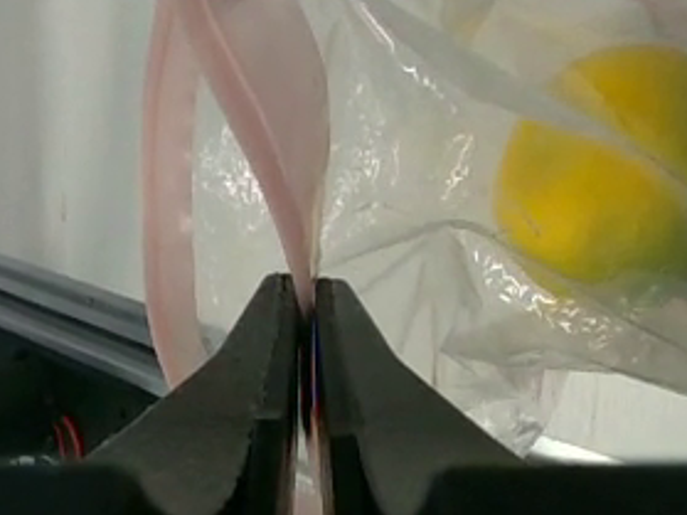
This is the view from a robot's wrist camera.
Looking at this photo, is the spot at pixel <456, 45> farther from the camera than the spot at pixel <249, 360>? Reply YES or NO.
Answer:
YES.
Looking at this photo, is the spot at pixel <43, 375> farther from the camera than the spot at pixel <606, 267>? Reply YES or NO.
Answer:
YES.
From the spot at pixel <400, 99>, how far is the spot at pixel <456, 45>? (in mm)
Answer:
30 millimeters.
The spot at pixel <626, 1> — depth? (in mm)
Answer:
354 millimeters.
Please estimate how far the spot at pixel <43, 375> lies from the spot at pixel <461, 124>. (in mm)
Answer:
387 millimeters.
